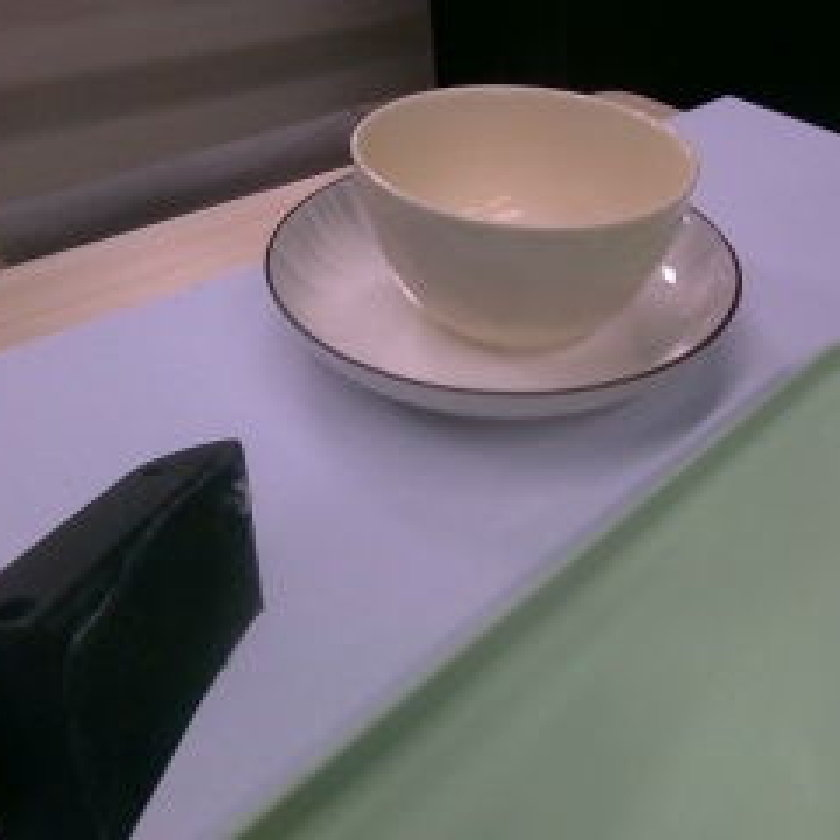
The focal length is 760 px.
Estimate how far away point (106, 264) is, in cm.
36.9
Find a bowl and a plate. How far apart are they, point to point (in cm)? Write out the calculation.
Bowl: at (526, 183), depth ≈ 32.4 cm
Plate: at (386, 348), depth ≈ 28.6 cm
Difference across the image ≈ 9.1 cm
Depth difference = 32.4 - 28.6 = 3.8 cm
Distance = √(difference across the image² + depth difference²) = √(9.1² + 3.8²) = 9.9 cm
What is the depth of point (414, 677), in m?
0.176
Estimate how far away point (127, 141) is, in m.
1.384
